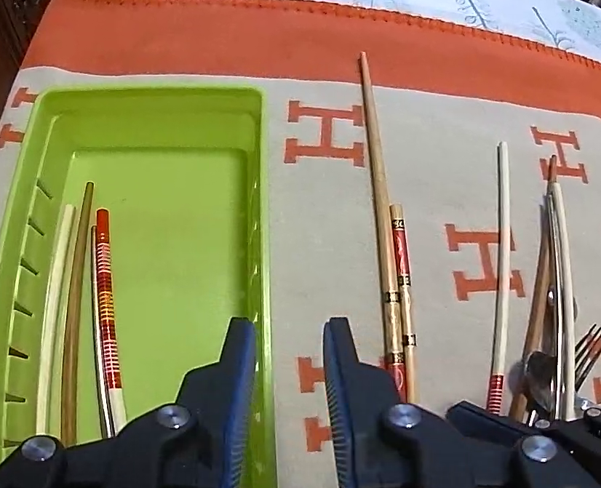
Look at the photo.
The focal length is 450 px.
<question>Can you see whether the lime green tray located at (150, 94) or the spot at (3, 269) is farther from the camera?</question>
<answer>lime green tray located at (150, 94)</answer>
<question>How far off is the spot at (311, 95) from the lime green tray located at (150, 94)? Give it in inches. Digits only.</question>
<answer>4.1</answer>
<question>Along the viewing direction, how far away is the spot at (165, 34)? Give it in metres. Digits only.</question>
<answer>0.266</answer>
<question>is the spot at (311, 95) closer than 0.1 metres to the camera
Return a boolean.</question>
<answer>False</answer>
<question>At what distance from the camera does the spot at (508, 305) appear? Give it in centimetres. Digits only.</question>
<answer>23.0</answer>
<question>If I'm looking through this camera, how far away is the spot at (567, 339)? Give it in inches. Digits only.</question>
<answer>8.3</answer>
